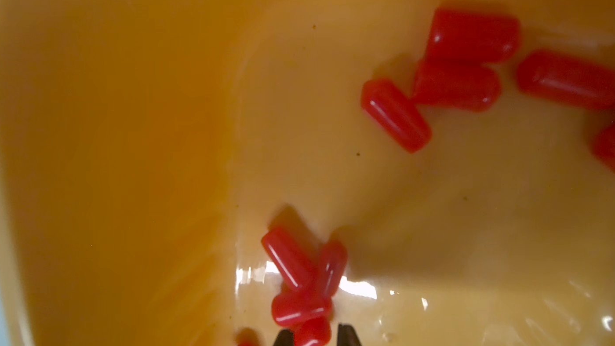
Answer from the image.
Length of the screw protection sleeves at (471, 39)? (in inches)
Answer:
Estimated 0.9 in.
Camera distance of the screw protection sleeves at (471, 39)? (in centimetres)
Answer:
8.1 cm.
